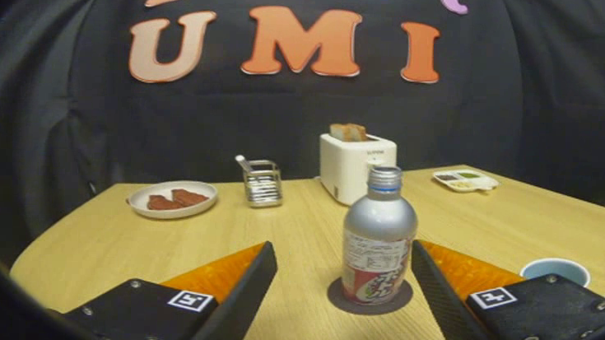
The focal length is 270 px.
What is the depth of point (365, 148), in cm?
46.1
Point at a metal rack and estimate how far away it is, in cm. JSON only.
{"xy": [261, 183], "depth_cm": 46.8}
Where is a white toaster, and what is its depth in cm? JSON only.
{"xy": [355, 165], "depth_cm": 46.3}
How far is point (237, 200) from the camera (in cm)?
50.6
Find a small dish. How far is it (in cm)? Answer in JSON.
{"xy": [465, 179], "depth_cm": 59.1}
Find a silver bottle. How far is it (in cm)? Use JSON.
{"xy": [379, 241], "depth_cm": 19.6}
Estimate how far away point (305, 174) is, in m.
0.690
